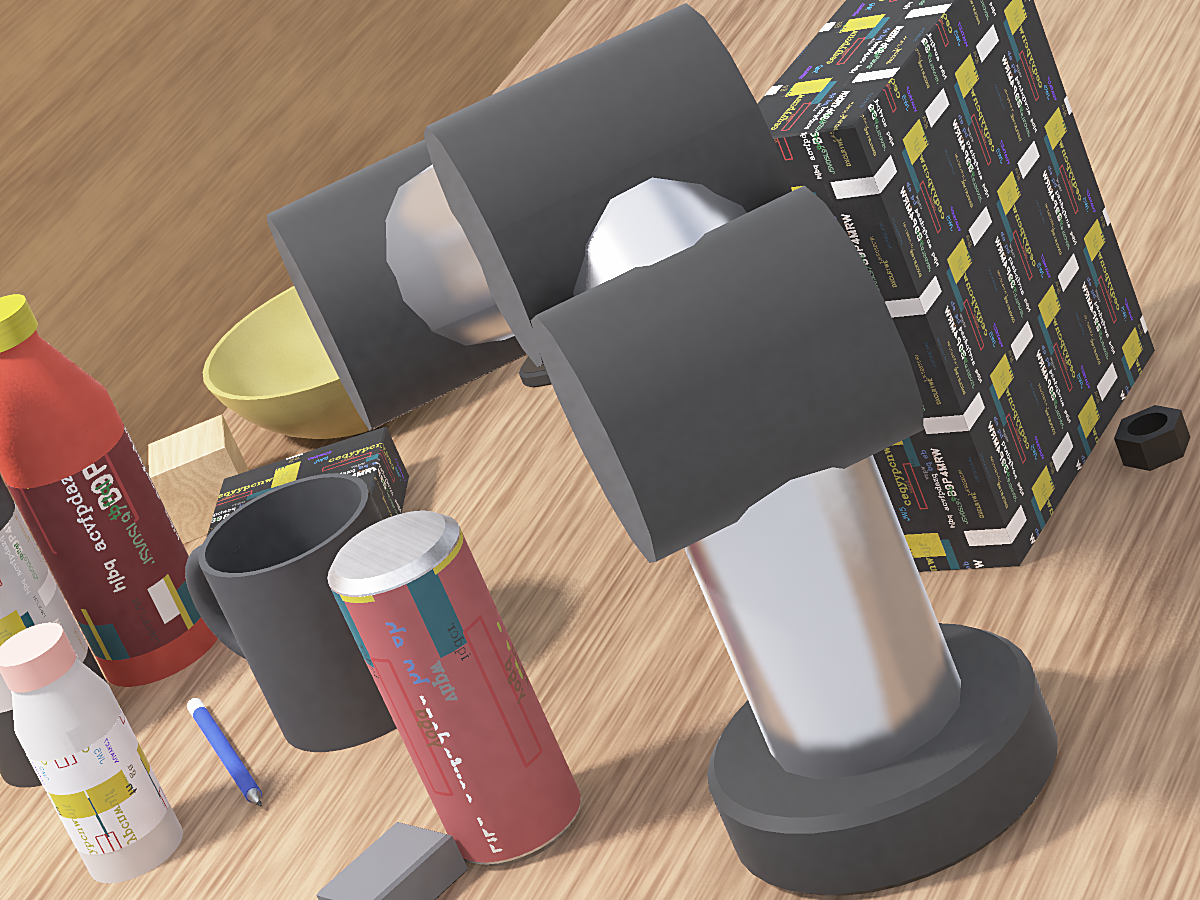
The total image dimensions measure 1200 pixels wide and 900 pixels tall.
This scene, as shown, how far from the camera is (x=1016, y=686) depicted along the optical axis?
128.1cm

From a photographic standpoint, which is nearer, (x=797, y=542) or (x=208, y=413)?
(x=797, y=542)

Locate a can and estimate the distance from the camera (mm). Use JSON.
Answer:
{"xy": [455, 687], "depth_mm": 1333}

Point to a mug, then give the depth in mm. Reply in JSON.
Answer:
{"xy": [293, 608], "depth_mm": 1469}

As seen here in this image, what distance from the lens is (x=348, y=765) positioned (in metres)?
1.487

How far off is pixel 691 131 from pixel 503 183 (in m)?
0.068

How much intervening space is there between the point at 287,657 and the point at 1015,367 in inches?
12.65

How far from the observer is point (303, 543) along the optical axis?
1.539m

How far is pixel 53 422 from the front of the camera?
156.7 centimetres

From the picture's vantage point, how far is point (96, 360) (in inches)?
87.15

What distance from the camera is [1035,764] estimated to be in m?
1.273

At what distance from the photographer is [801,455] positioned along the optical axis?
1208 mm

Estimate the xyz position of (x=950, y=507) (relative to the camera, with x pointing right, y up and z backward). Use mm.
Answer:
(139, -23, -1423)

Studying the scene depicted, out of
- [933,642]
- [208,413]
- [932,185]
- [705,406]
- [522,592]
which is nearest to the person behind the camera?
[705,406]

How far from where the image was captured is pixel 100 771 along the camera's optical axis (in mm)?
1451

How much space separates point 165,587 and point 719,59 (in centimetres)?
47.3

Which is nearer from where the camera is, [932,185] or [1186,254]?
[932,185]

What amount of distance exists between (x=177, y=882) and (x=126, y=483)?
0.213 m

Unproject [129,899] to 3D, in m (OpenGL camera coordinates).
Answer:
(-0.191, -0.182, -1.458)
